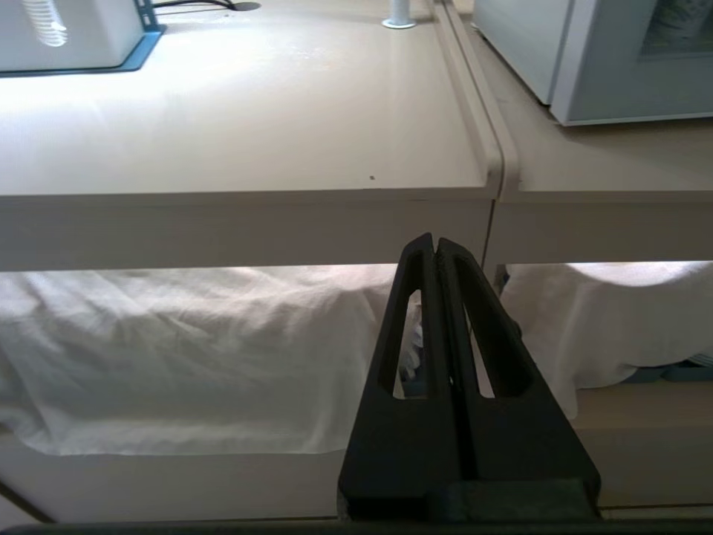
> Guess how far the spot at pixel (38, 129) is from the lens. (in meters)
0.563 m
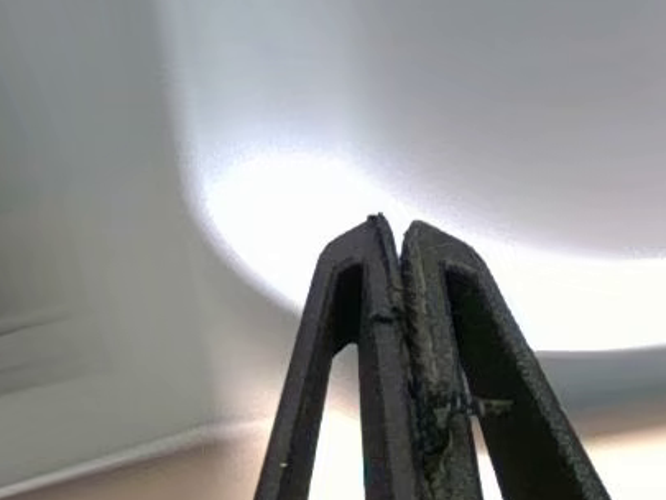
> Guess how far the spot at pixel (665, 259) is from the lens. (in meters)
0.465 m
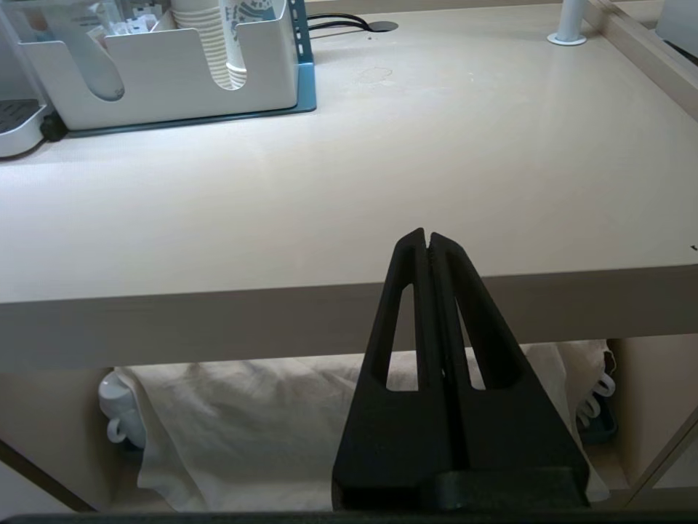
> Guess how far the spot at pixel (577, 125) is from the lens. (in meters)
0.504 m
